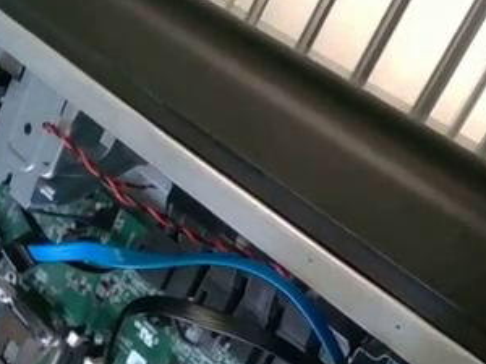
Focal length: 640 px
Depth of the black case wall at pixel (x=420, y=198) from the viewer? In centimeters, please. 14.9
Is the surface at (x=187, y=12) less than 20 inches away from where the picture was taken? Yes
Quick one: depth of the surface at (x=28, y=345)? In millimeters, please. 446
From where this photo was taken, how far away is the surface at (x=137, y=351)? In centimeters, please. 39.5
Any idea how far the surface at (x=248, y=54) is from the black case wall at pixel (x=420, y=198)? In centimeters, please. 6.5
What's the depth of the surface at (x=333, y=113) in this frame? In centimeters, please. 16.5
